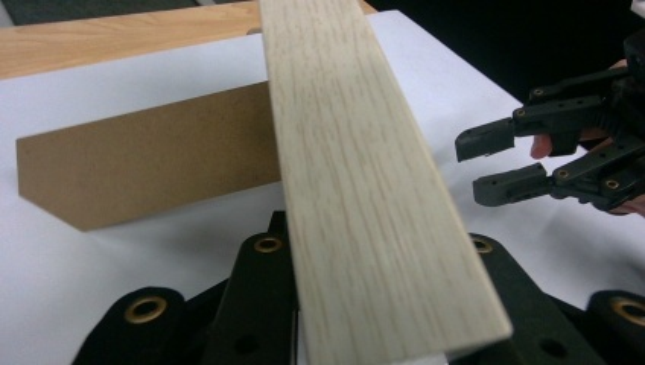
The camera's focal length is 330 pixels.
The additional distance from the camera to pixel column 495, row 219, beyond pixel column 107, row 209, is 116 mm.
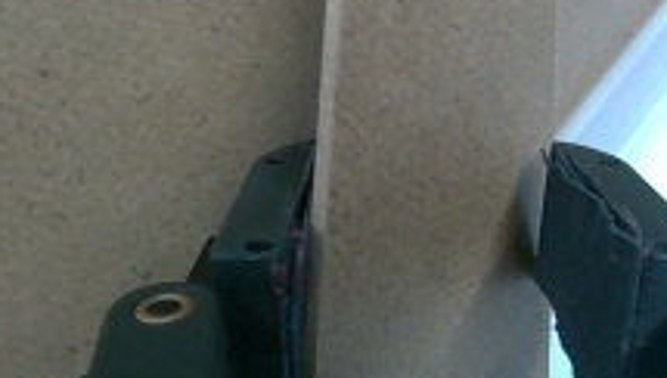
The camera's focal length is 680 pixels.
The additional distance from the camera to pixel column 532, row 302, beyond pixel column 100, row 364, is 34 mm.
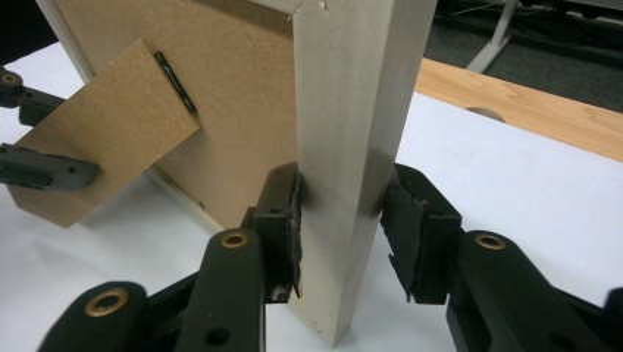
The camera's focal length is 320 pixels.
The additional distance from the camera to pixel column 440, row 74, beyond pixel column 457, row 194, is 137 mm.
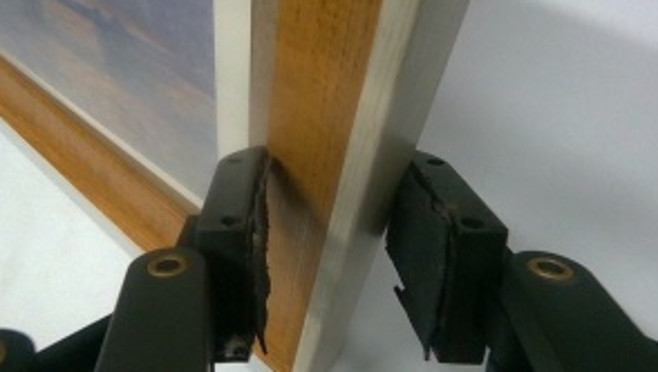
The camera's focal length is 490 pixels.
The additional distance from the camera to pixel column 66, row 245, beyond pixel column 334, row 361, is 27 mm.
